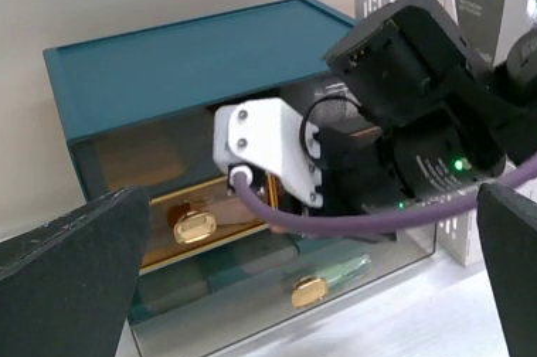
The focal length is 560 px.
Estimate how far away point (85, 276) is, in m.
0.113
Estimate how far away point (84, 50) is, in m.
0.589
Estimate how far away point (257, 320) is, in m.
0.558
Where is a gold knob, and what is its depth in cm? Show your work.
Position in the image: (312, 289)
Edge pixels: (292, 292), (328, 292)
Size in pixels = 328 − 292 = 36 px
Actual size ≈ 3.6 cm
Depth = focal length × actual size ÷ size in pixels = 560 × 3.6 ÷ 36 = 56.0 cm
